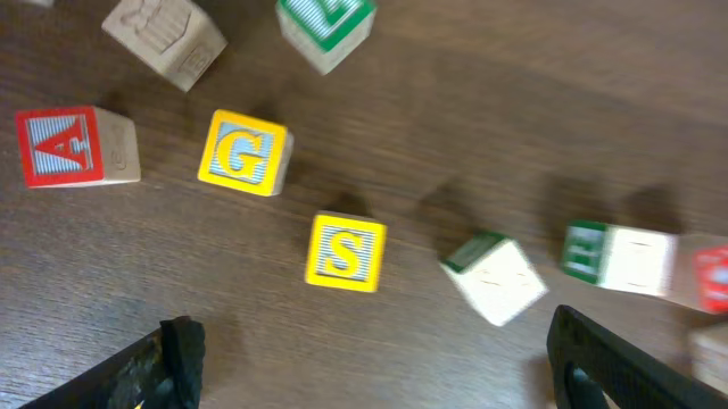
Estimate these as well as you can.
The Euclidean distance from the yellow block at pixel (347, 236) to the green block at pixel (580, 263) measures five inches.
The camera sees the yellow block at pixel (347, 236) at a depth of six inches.
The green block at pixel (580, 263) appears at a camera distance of seven inches.
